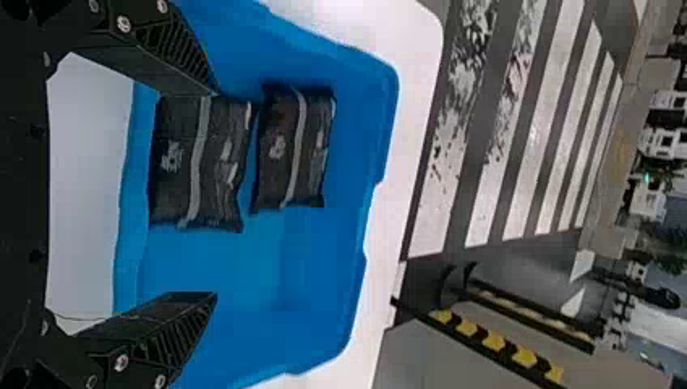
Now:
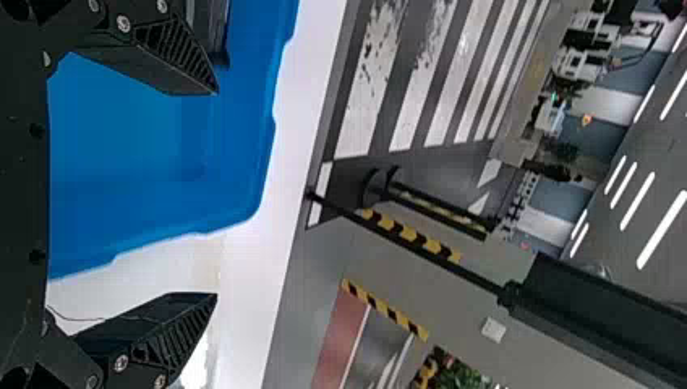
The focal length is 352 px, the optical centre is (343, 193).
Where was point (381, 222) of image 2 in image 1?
[461, 327]
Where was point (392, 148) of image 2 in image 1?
[468, 243]
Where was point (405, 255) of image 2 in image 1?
[491, 368]
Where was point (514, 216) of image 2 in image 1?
[623, 316]
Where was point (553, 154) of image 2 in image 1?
[660, 242]
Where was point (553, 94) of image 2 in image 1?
[646, 176]
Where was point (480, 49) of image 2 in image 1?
[553, 139]
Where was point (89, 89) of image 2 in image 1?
[206, 240]
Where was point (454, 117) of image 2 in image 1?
[533, 208]
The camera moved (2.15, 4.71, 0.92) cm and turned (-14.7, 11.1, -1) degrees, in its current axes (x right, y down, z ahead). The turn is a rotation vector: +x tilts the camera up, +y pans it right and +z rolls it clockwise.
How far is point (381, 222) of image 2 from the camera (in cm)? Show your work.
Match in image 1: (461, 327)
Lens distortion: small
Without the rotation = (461, 327) rotated by (14.7, -11.1, 1) degrees = (383, 229)
Parallax in y = 229 − 222 = 7 px, too small to triangulate
Estimated depth ≈ 264.6 cm
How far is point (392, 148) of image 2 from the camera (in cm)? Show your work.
Match in image 1: (468, 243)
Lens distortion: small
Without the rotation = (468, 243) rotated by (14.7, -11.1, 1) degrees = (395, 153)
Parallax in y = 153 − 148 = 5 px, too small to triangulate
Estimated depth ≈ 274.0 cm
